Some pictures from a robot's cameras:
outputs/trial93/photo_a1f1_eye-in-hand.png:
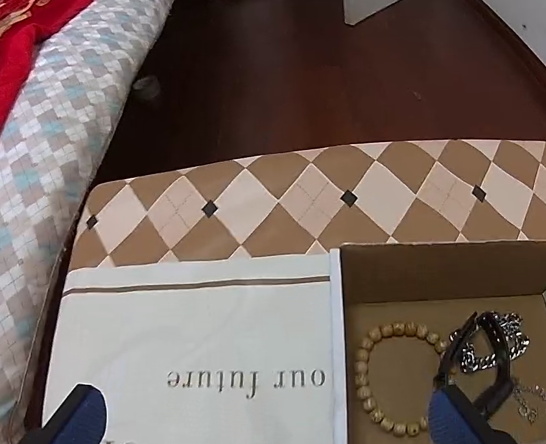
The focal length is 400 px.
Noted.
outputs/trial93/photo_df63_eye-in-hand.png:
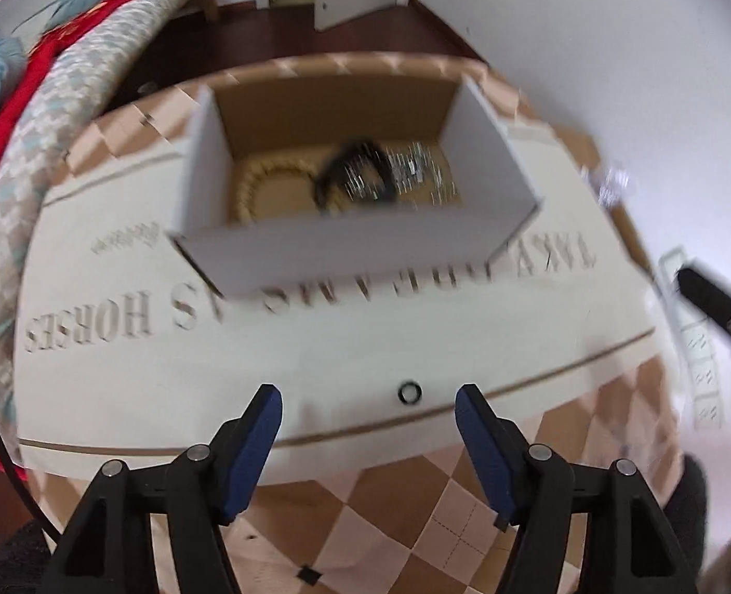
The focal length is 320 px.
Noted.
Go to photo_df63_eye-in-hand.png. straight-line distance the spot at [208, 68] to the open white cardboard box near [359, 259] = 138.4 cm
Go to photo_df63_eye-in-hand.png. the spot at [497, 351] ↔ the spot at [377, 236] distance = 10.7 cm
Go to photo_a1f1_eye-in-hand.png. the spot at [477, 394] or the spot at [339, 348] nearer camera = the spot at [339, 348]
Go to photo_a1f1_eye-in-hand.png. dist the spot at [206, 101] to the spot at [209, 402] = 111.5 cm
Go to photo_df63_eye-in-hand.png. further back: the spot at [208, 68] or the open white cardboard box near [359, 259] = the spot at [208, 68]
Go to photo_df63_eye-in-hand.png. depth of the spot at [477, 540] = 14.3 cm
